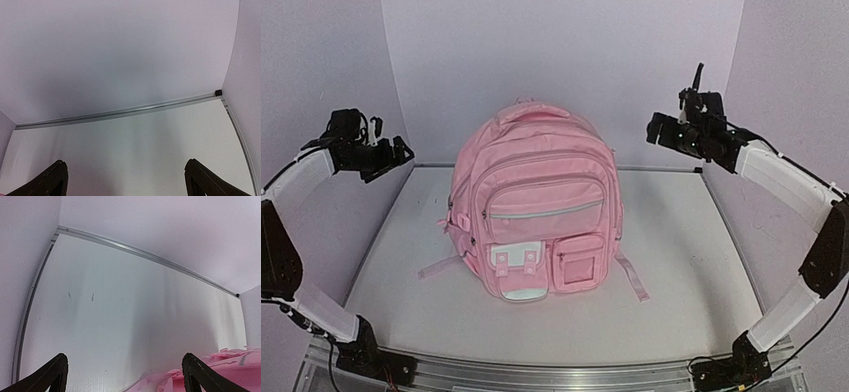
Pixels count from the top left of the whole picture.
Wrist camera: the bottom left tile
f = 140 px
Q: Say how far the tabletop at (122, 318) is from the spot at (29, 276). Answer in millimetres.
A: approx 272 mm
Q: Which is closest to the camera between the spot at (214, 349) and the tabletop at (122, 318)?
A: It looks like the tabletop at (122, 318) is nearer.
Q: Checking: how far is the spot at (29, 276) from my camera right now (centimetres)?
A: About 28.6 cm.
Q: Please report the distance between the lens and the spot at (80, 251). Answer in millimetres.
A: I'd estimate 400 mm.
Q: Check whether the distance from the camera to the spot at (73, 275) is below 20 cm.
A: no
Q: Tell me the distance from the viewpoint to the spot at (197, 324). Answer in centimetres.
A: 48.1 cm or so.
